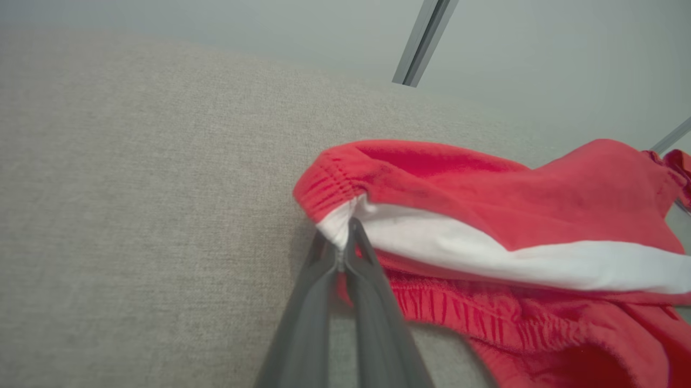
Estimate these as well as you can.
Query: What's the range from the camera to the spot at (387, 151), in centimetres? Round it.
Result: Approximately 13 cm.
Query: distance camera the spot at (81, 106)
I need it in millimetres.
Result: Approximately 156 mm.
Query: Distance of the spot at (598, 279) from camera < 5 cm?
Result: No.
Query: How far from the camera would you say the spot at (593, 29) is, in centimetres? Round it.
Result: Approximately 58 cm.
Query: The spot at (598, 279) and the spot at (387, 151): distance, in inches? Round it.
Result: Approximately 5 in.
